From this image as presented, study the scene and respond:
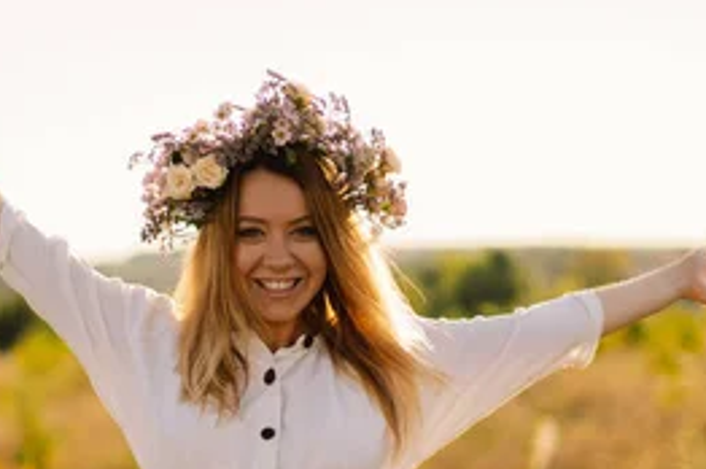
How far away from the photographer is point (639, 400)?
1704cm

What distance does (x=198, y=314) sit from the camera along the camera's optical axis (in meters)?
2.78

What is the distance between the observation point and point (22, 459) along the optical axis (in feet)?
39.7

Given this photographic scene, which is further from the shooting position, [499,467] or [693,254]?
[499,467]

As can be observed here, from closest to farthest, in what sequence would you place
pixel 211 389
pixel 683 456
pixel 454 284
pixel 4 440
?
pixel 211 389 → pixel 683 456 → pixel 4 440 → pixel 454 284

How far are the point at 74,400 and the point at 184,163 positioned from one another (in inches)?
704

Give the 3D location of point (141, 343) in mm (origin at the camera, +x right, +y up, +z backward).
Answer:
(-448, -230, -2767)

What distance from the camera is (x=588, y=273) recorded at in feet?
200

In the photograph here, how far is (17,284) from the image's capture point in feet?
9.18

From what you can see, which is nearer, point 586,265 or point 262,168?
point 262,168

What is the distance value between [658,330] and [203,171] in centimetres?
2758

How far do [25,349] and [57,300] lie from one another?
2345 cm

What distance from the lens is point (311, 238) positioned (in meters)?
2.87

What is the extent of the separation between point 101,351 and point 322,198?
58 cm

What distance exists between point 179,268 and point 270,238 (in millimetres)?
380

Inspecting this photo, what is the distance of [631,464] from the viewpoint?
11466 mm

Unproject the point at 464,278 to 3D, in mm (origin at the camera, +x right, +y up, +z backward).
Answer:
(4010, -1625, -47915)

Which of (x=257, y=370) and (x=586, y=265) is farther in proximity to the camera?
(x=586, y=265)

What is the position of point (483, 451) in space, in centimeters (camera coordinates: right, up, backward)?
(172, -287, -1737)

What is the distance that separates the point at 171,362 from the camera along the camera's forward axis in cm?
274

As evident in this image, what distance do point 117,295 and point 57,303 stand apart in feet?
0.43

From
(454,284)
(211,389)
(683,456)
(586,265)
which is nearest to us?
(211,389)

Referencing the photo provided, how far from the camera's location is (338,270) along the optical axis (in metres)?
2.86
